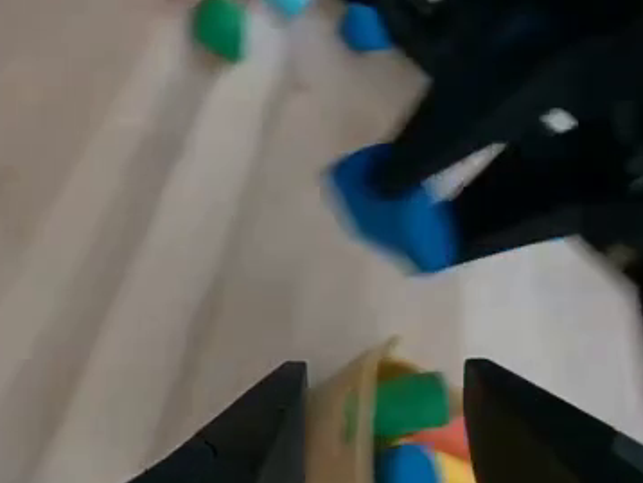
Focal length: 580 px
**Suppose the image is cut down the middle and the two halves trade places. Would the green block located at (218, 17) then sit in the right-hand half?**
Yes

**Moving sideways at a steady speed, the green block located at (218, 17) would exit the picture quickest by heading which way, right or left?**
Left

